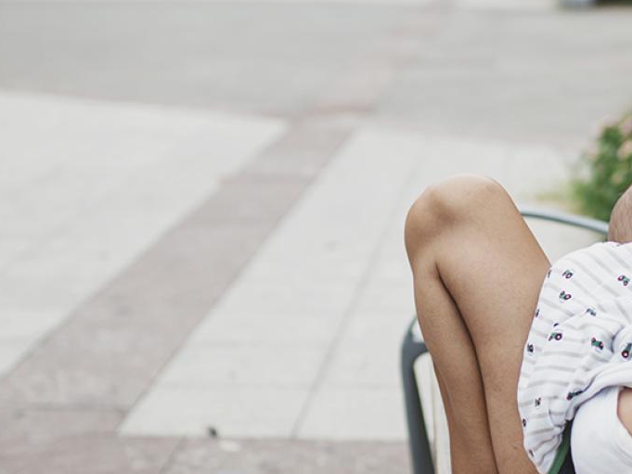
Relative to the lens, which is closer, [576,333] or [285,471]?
[576,333]

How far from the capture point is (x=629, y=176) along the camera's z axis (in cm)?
524

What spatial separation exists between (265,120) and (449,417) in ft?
24.6

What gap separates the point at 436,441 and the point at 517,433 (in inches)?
22.3

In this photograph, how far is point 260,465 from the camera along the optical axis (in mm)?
3616

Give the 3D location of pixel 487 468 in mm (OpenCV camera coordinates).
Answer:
(292, 395, 1975)

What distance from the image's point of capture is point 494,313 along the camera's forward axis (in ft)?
6.42

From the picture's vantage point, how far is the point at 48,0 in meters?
21.2

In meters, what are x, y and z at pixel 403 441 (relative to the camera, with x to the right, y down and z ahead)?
(0.28, 0.66, 3.76)

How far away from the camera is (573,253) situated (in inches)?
74.2

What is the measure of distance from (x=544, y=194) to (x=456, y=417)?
4.69m

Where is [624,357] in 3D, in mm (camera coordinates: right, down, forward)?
(452, 177, 1690)

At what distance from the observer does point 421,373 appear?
4205mm

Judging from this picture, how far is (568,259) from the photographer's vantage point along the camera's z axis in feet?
6.16

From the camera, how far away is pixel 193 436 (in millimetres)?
3820

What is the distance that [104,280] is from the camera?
5447 millimetres

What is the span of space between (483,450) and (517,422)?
3.4 inches

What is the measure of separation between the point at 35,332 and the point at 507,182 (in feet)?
10.6

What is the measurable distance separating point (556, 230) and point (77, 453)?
2808mm
